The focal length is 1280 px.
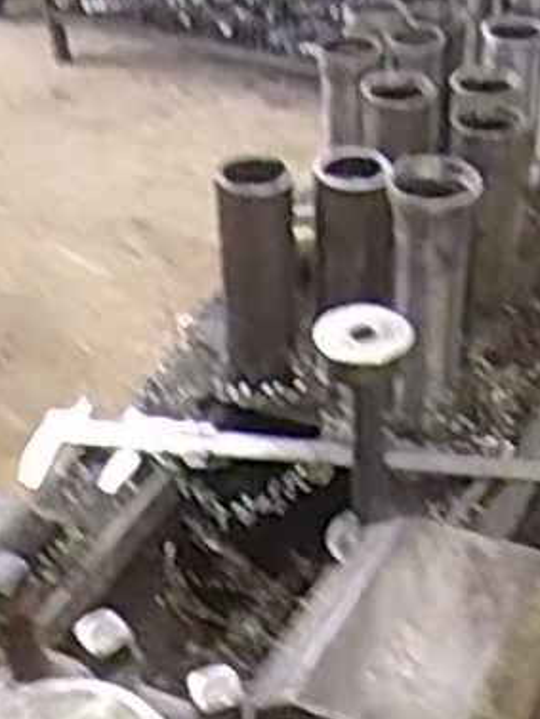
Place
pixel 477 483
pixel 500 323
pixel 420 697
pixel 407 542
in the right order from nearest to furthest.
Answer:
1. pixel 420 697
2. pixel 407 542
3. pixel 477 483
4. pixel 500 323

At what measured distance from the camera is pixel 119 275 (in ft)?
8.15

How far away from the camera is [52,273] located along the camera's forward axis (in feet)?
8.27

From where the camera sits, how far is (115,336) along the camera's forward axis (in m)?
2.37

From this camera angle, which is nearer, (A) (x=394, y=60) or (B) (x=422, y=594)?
(B) (x=422, y=594)

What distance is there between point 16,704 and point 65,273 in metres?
2.13

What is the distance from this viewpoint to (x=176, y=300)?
2.42 m

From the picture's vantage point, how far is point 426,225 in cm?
79.1

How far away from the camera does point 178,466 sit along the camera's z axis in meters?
0.86

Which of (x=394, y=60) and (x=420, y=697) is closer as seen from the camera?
(x=420, y=697)

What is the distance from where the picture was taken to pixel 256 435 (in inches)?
34.26

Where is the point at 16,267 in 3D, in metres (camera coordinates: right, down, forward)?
(-0.491, -0.176, 2.540)

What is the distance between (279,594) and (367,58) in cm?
39.9

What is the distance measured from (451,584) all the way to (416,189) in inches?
11.34

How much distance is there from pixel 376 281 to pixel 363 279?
0.50 inches

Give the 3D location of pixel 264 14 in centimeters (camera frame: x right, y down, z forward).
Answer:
(-1.0, -73.4, 278.0)

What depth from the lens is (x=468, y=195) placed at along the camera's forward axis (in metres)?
0.79

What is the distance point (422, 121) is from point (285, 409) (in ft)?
0.79

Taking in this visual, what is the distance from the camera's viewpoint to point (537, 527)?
0.86 m

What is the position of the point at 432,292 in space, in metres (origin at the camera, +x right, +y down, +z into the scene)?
(0.105, -0.043, 0.828)

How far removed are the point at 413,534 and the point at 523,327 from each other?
36.3cm

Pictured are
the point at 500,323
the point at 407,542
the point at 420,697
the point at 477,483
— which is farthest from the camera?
the point at 500,323

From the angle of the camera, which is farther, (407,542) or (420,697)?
(407,542)
